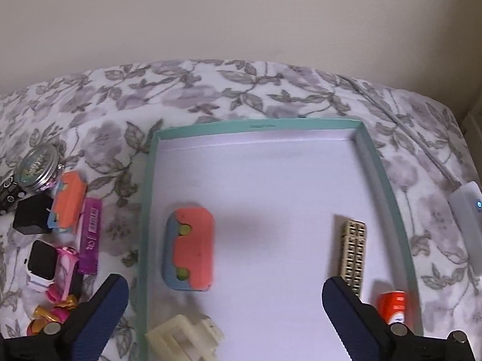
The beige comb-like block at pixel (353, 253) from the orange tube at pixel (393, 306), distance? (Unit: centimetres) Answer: Approximately 6 cm.
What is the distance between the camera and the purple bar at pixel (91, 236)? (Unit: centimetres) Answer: Approximately 22 cm.
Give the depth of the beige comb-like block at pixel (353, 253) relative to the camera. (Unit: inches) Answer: Approximately 7 in.
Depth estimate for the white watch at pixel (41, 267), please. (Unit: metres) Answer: Approximately 0.18 m.
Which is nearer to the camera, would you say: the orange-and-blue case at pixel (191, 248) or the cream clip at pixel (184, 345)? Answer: The cream clip.
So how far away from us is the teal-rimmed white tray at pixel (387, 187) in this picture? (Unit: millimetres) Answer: Approximately 205 mm.
